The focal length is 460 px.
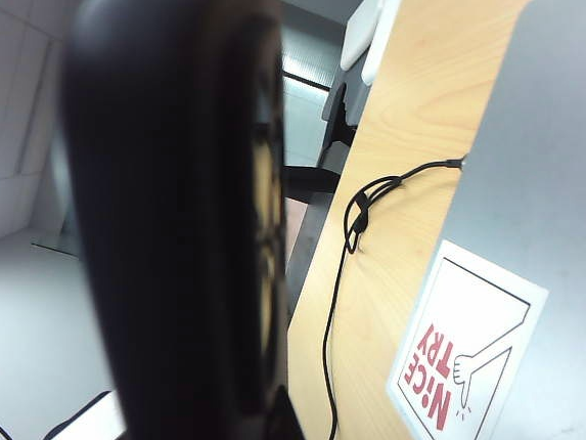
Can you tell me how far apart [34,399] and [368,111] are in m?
3.079

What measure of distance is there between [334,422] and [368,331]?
83 millimetres

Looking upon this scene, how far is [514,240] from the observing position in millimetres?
196

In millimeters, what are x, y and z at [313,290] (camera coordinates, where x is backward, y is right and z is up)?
(-595, 26, -90)

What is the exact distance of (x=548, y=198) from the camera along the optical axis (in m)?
0.184

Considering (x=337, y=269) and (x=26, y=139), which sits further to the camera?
(x=26, y=139)

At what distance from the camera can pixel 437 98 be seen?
1.264ft

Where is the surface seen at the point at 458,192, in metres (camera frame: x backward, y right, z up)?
(-0.255, 0.091, 0.015)

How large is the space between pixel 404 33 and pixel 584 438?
49.2 centimetres

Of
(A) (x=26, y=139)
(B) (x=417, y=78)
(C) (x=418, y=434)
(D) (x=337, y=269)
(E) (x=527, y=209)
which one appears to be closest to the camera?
(E) (x=527, y=209)

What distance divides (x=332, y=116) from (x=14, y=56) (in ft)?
10.731

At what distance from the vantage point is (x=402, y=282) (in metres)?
0.344

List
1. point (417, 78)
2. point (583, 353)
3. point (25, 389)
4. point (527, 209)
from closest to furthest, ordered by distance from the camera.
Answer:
point (583, 353)
point (527, 209)
point (417, 78)
point (25, 389)

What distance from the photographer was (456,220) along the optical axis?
0.249 meters

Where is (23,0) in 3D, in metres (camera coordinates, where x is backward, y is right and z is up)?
(-3.628, -2.081, 1.691)

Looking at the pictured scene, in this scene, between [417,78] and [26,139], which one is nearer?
[417,78]

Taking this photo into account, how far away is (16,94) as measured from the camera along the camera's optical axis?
153.09 inches

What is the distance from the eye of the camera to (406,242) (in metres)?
0.358

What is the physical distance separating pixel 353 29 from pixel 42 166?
322.9 centimetres

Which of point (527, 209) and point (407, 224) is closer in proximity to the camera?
point (527, 209)

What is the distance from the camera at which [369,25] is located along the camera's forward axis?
2.974 metres

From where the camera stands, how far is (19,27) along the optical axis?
145.00 inches

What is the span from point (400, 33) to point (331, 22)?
166.89 inches
